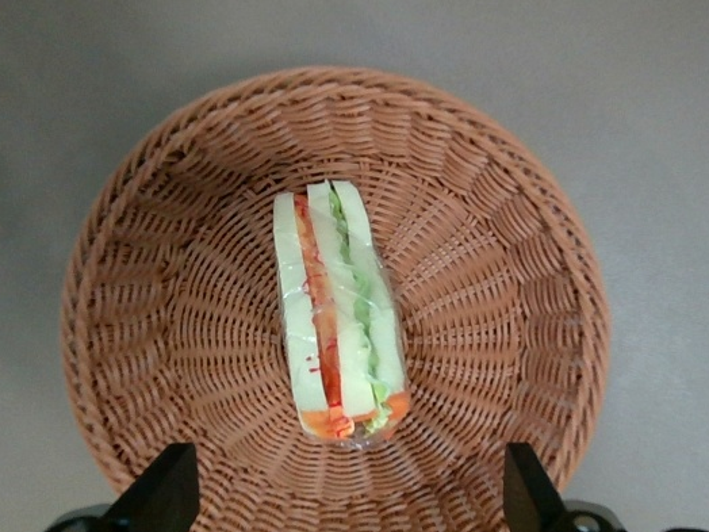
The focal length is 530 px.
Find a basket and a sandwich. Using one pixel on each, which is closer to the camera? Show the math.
Basket: pixel (156, 313), depth ≈ 31.7 cm
Sandwich: pixel (340, 316), depth ≈ 23.1 cm
Depths: 23.1 < 31.7
Closer: sandwich
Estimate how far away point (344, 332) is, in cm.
22.5
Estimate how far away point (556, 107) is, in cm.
30.6
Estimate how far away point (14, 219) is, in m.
0.33
